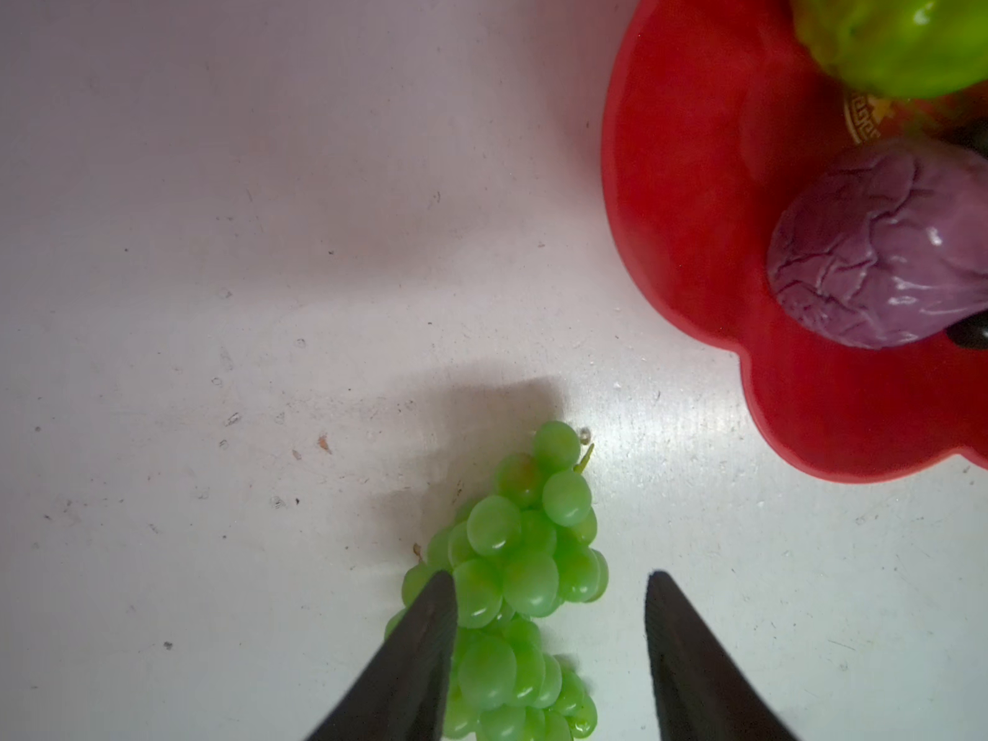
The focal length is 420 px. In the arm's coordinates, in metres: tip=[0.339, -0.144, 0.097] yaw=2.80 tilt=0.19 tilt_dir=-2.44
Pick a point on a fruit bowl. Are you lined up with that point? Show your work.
Fruit bowl: at (730, 119)
Going straight down, the gripper lands at: (530, 458)
Offset right in the image ~ 0.071 m
Offset up in the image ~ 0.109 m
Image right, in the arm's axes = (cos(yaw), sin(yaw)) = (cos(2.80), sin(2.80)) = (-0.942, 0.335)
Image up, in the arm's axes = (-sin(yaw), cos(yaw)) = (-0.335, -0.942)
Move = offset right * image right + offset up * image up = 0.071 * (-0.942, 0.335) + 0.109 * (-0.335, -0.942) = (-0.103, -0.079) m
Goal = tip + move = (0.339, -0.144) + (-0.103, -0.079) = (0.236, -0.223) m
Distance to move = sqrt((-0.103)**2 + (-0.079)**2) = 0.130 m
Lined up (within 0.02 m)? 0.130 >= 0.02, so no
